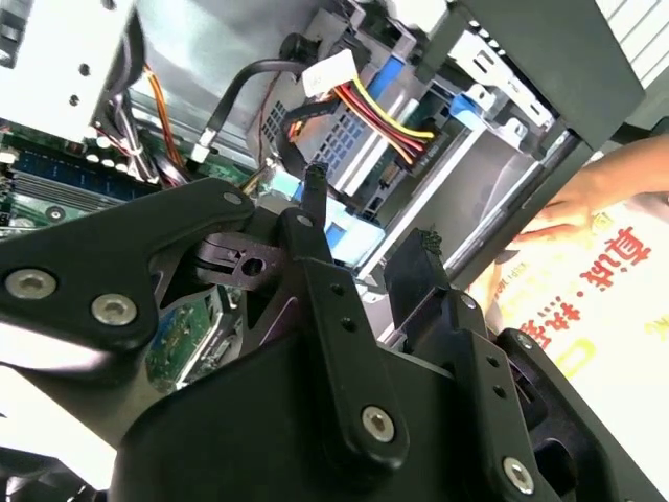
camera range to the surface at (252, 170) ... 0.336 metres
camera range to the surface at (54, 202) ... 0.279 metres
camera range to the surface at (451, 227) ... 0.275 metres
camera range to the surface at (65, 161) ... 0.261 metres
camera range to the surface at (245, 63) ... 0.289 metres
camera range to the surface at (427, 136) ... 0.188 metres
